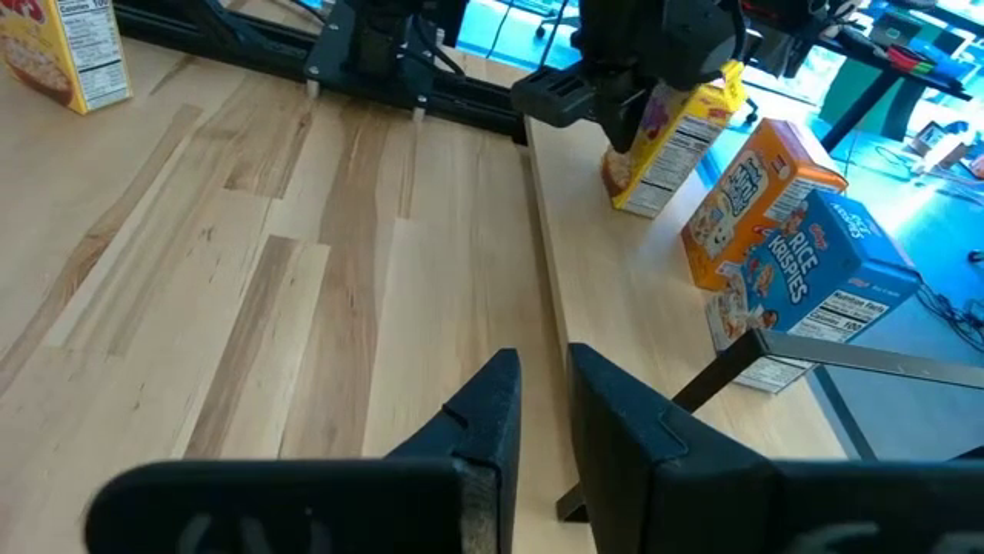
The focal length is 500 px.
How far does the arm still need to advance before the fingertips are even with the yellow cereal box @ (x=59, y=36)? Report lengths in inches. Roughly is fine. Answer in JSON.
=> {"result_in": 11}
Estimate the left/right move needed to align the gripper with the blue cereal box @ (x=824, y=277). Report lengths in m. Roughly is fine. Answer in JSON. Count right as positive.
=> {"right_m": 0.18}
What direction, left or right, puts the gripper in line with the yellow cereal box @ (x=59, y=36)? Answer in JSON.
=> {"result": "left"}
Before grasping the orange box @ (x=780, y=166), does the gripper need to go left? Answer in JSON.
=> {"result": false}
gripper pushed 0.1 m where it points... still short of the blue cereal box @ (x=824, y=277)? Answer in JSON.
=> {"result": true}
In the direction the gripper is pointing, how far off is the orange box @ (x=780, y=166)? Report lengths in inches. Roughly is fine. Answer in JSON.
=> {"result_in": 10}
